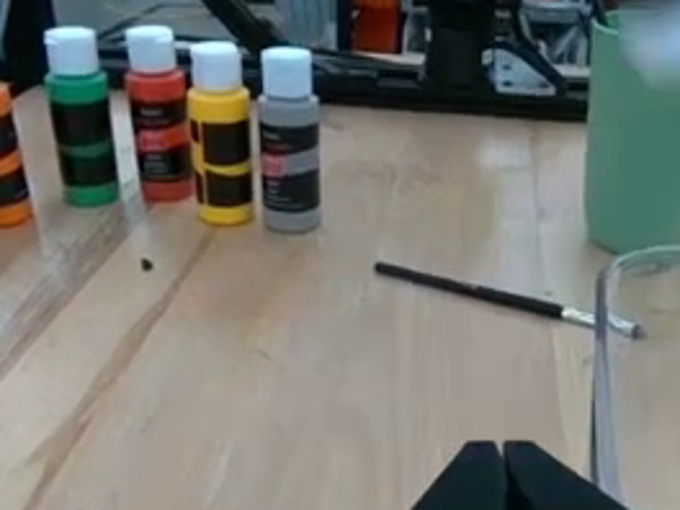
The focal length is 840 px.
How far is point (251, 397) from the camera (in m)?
0.354
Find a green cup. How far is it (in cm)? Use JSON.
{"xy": [660, 119], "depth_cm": 43.5}
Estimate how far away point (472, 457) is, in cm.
10.0
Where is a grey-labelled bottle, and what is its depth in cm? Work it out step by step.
Pixel: (289, 106)
Edges: (286, 47), (293, 232)
Apparent span = √((293 - 286)² + (232 - 47)²) = 185 px
Physical span ≈ 10.3 cm
Depth = focal length × physical span / apparent span = 840 × 10.3 / 185 = 46.8 cm
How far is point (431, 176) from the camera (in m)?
0.577
